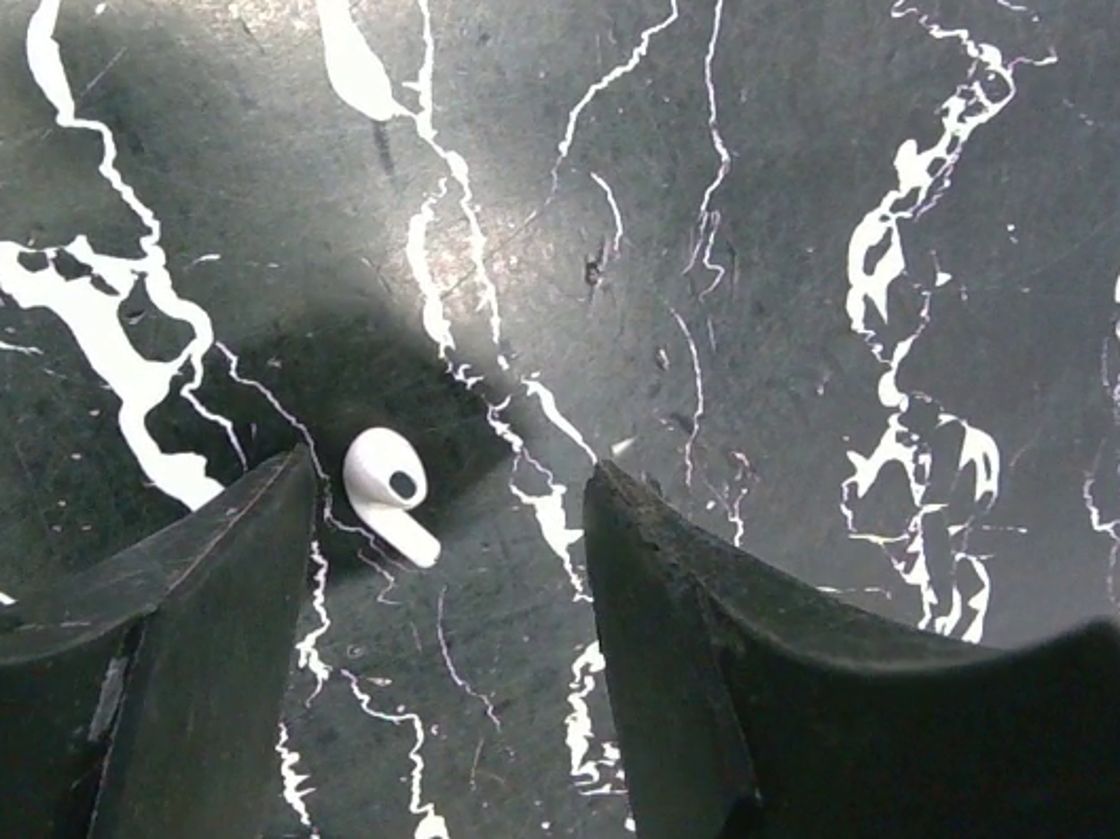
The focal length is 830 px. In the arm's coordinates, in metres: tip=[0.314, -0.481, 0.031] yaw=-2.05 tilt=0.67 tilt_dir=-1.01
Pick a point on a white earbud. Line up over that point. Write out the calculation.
White earbud: pixel (386, 475)
Where the gripper would land: (423, 449)
Error right in the image ≈ -0.007 m
Error up in the image ≈ -0.005 m
Image right, in the arm's axes = (cos(yaw), sin(yaw)) = (cos(-2.05), sin(-2.05)) = (-0.461, -0.887)
Image up, in the arm's axes = (-sin(yaw), cos(yaw)) = (0.887, -0.461)
Move = error right · image right + error up · image up = -0.007 · (-0.461, -0.887) + (-0.005) · (0.887, -0.461) = (-0.001, 0.009) m
Goal = tip + move = (0.314, -0.481) + (-0.001, 0.009) = (0.313, -0.472) m
Length of the move = √((-0.001)² + 0.009²) = 0.009 m
Lined up already (within 0.02 m)? 0.009 < 0.02, so yes
